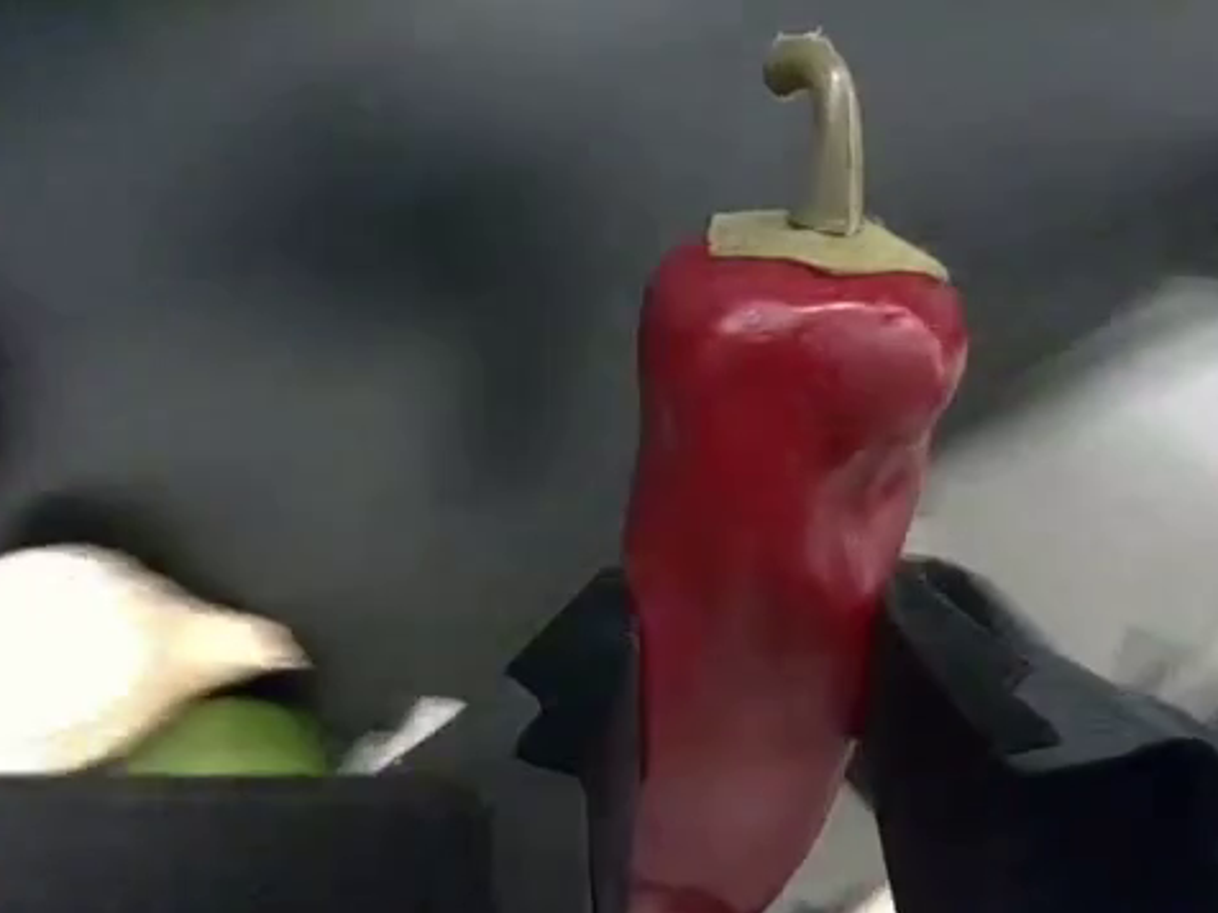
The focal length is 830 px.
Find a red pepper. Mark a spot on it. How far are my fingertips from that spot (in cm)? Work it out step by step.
Where the fingertips would meet: pixel (742, 612), depth ≈ 11.0 cm
Red pepper: pixel (799, 336), depth ≈ 7.5 cm
Forward = object depth - fingertip depth = 7.5 - 11.0 = -3.5 cm
Right of the fingertips ≈ 0.2 cm
Down from the fingertips ≈ -3.1 cm
Straight-line distance = √(forward² + right² + down²) = √((-3.5)² + 0.2² + (-3.1)²) = 4.7 cm
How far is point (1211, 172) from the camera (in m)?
0.24
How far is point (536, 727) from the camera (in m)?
0.07
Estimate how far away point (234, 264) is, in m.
0.17
